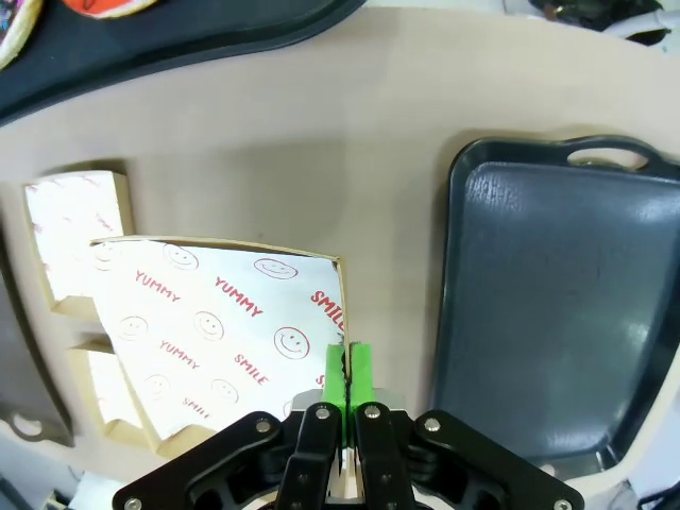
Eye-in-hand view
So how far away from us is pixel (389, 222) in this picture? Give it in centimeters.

Depth: 29.8 centimeters.

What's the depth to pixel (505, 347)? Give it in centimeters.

Approximately 33.2 centimeters.

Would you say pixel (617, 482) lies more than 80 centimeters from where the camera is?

No

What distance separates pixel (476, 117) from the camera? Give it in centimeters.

I'd say 26.4 centimeters.

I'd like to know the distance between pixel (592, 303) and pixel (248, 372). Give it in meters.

approx 0.315 meters

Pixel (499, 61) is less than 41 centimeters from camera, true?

Yes

